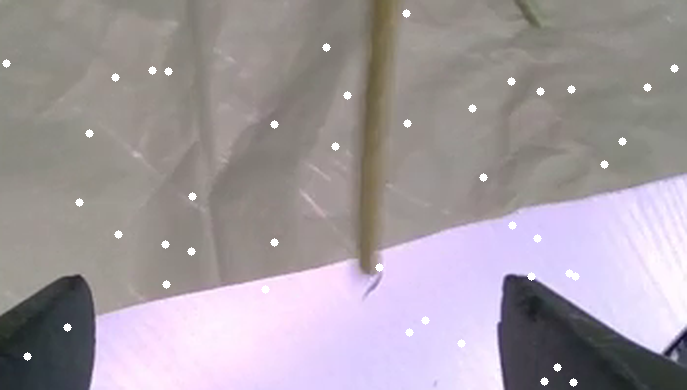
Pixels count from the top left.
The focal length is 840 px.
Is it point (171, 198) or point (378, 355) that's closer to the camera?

Point (171, 198).

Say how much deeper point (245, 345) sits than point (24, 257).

Approximately 1.9 inches.

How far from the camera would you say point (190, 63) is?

Approximately 10.9 inches.

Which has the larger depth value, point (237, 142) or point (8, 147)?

Point (237, 142).

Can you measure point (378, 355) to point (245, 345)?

Approximately 2.3 inches.

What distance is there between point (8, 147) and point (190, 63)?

Approximately 2.5 inches.

